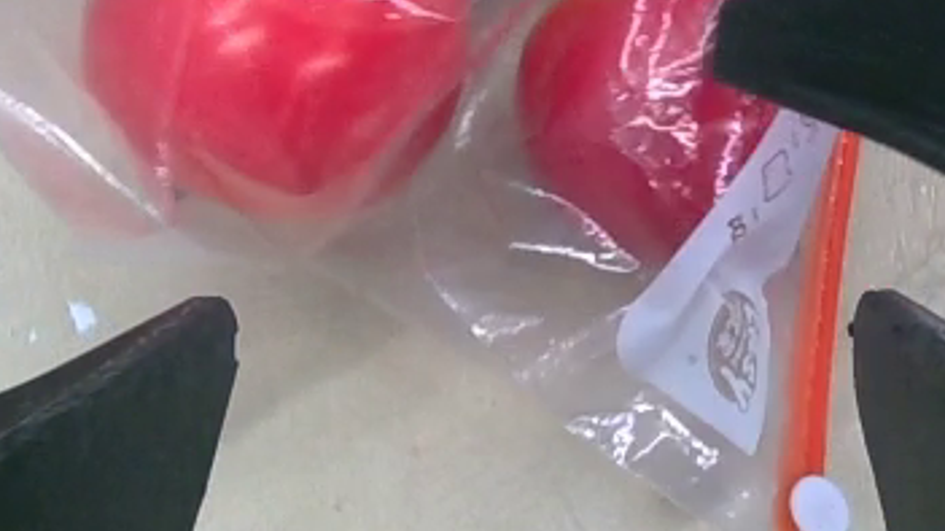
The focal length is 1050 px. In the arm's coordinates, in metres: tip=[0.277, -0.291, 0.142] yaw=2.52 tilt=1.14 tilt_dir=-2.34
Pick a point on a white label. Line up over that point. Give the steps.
White label: pixel (695, 335)
Spot straight below the gripper: (415, 374)
Offset right in the picture ≈ 0.053 m
Offset up in the picture ≈ 0.006 m
Picture right, in the arm's axes = (cos(yaw), sin(yaw)) = (cos(2.52), sin(2.52)) = (-0.813, 0.582)
Picture up, in the arm's axes = (-sin(yaw), cos(yaw)) = (-0.582, -0.813)
Move = offset right · picture right + offset up · picture up = 0.053 · (-0.813, 0.582) + 0.006 · (-0.582, -0.813) = (-0.047, 0.026) m
Goal = tip + move = (0.277, -0.291) + (-0.047, 0.026) = (0.230, -0.265) m
Length of the move = √((-0.047)² + 0.026²) = 0.054 m
Already lined up (within 0.02 m)? 0.054 ≥ 0.02, so no
